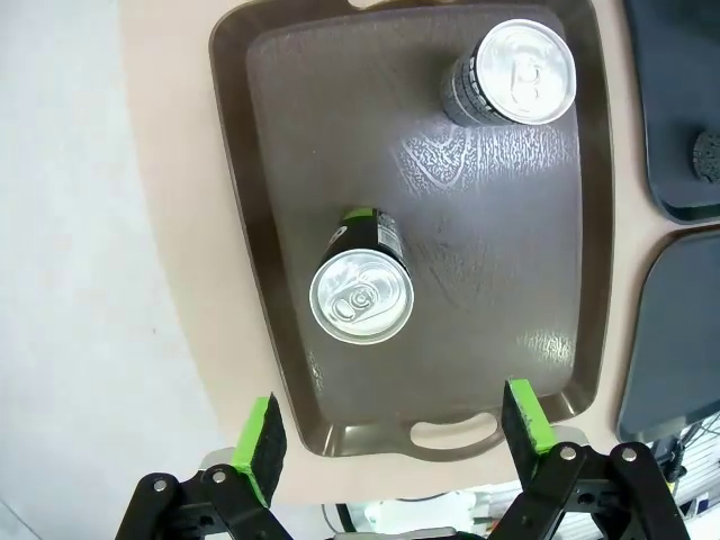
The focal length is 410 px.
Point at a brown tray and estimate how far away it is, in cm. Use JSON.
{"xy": [331, 96], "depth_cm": 27.8}
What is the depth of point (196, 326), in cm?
34.9
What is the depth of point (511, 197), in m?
0.30
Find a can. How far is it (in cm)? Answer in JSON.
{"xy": [361, 287], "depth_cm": 20.2}
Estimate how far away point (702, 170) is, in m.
0.28
